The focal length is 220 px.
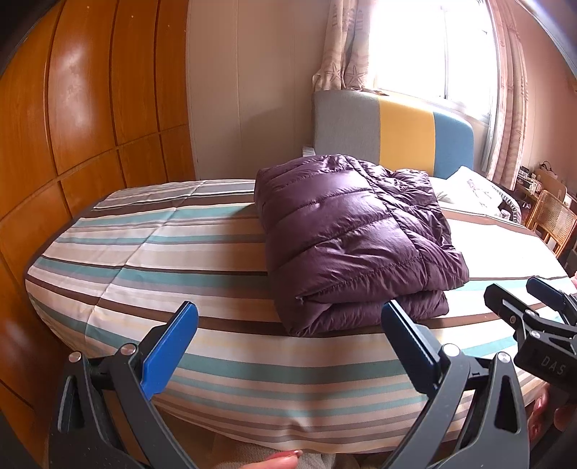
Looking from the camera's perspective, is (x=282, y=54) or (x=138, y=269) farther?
(x=282, y=54)

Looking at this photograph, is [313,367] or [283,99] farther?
[283,99]

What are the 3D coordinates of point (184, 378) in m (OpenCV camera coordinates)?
(-0.099, 0.131, 0.166)

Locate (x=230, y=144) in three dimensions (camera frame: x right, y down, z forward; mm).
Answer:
(-406, -679, 1441)

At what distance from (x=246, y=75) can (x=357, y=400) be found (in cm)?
160.6

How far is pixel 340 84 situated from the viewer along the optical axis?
1067mm

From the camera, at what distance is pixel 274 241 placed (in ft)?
0.88

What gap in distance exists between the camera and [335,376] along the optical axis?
0.565 feet

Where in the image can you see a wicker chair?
[555, 220]

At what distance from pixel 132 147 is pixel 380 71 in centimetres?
161.9

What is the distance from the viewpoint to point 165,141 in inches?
45.57

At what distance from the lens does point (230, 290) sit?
0.868 feet

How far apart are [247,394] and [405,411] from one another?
0.14 metres

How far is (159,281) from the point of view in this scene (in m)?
0.27

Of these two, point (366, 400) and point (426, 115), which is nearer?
point (366, 400)

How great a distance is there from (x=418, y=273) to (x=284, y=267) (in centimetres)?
14.1

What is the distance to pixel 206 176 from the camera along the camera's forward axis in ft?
5.20

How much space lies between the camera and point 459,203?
0.73 metres

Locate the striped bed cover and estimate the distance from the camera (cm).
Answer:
(152, 253), 32.9 cm
